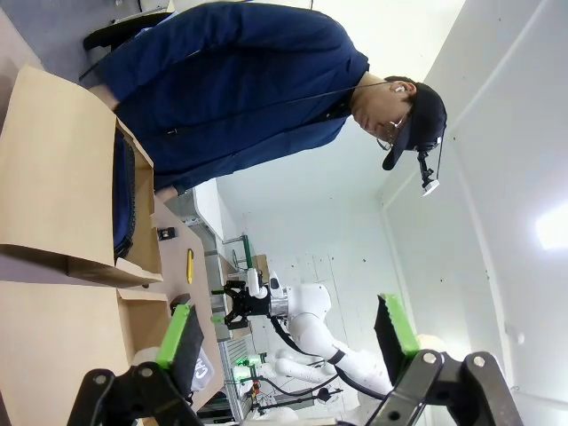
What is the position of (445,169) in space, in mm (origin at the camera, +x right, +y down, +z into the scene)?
(1411, -416, 2543)

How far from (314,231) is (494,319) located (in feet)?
7.021

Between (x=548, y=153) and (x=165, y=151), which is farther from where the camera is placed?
(x=548, y=153)

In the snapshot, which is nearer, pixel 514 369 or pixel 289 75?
pixel 289 75

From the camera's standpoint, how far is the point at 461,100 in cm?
220.0

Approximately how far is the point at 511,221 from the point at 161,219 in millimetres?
2132

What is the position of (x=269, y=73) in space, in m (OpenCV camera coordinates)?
(-0.031, -0.311, 0.648)

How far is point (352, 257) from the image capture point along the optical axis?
136.12 inches

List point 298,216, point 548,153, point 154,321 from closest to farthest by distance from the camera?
point 154,321
point 548,153
point 298,216

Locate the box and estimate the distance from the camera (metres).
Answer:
[62,178], 0.313 metres

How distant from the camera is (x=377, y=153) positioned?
3.214 metres

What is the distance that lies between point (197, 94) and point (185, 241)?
542mm

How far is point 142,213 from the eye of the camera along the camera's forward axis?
58.9 centimetres

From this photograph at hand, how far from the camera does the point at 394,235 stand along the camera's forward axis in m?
3.595

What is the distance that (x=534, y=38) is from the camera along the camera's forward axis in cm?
131.2

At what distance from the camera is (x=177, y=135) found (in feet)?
2.435

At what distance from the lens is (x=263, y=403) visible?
95.58 inches

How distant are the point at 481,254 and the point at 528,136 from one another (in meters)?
0.959
